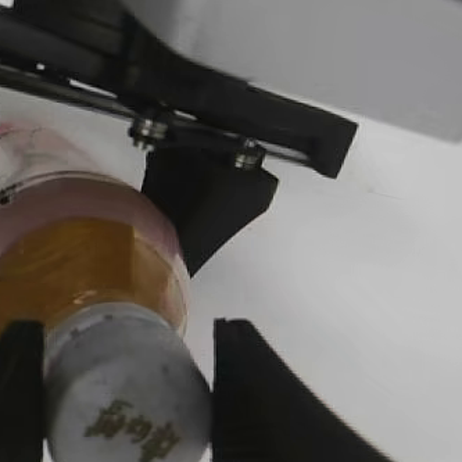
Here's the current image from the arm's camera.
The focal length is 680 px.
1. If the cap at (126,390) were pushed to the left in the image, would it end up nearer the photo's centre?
no
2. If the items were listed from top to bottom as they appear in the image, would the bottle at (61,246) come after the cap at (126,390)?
no
